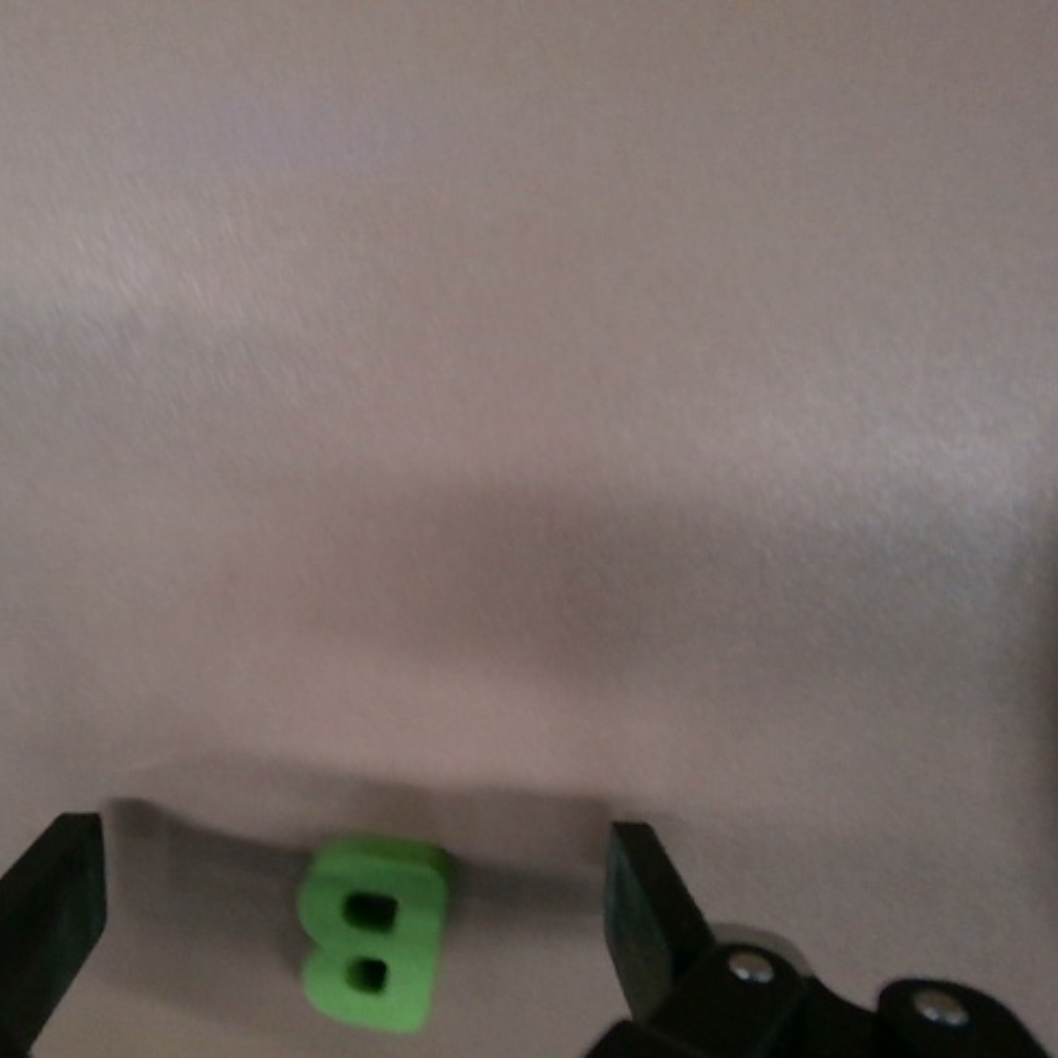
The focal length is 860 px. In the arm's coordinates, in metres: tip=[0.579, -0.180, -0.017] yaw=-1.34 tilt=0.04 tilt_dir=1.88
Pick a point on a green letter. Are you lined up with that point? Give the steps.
Green letter: pixel (369, 924)
Spot straight below the gripper: (356, 861)
Error right in the picture ≈ 0.004 m
Error up in the picture ≈ -0.003 m
Picture right, in the arm's axes = (cos(yaw), sin(yaw)) = (cos(-1.34), sin(-1.34)) = (0.229, -0.973)
Picture up, in the arm's axes = (-sin(yaw), cos(yaw)) = (0.973, 0.229)
Move = error right × picture right + error up × picture up = 0.004 × (0.229, -0.973) + (-0.003) × (0.973, 0.229) = (-0.002, -0.005) m
Target = tip + move = (0.579, -0.180) + (-0.002, -0.005) = (0.577, -0.185) m
Distance to move = √((-0.002)² + (-0.005)²) = 0.005 m
Lined up (within 0.02 m)? 0.005 < 0.02, so yes
